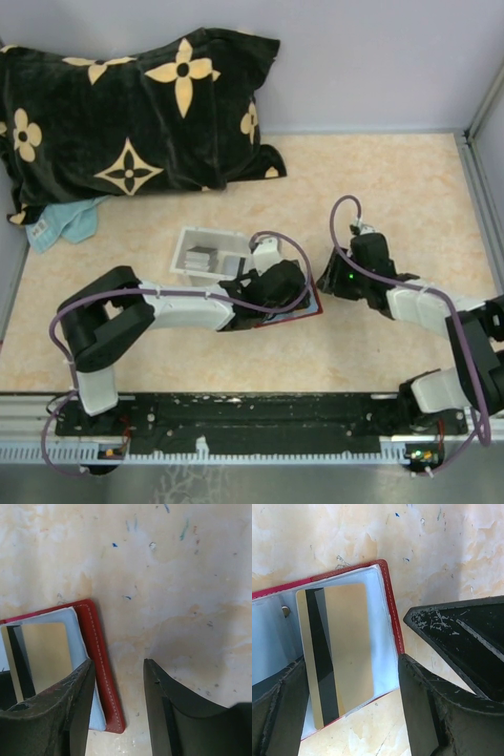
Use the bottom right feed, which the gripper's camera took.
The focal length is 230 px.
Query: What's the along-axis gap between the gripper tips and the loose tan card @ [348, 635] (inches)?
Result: 0.4 in
